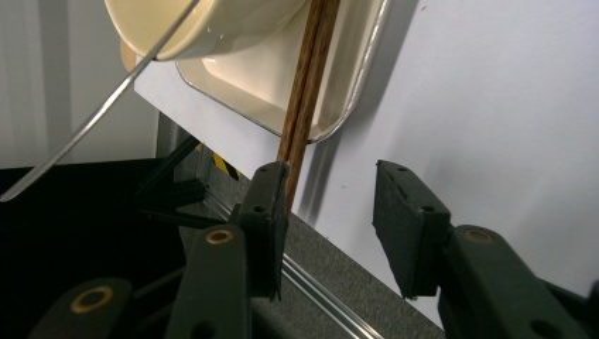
**Question:** In this photo, does the spot at pixel (x=369, y=19) lie less than 20 cm from the point the shot was taken from? Yes or no?
**Answer:** yes

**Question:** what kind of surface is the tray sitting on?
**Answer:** a plain white tabletop

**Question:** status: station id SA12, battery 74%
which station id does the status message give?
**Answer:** station id SA12

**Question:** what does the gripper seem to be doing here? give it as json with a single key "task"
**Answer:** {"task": "picking up or placing the brown wooden sticks at the tray"}

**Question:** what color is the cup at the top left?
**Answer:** the cup is a pale cream color.

**Question:** Estimate how far from the lens the spot located at (x=304, y=91) is.
**Answer:** 14.1 cm or so.

**Question:** distance camera the spot at pixel (x=517, y=54)
**Answer:** The camera is 10.6 cm from the spot at pixel (x=517, y=54).

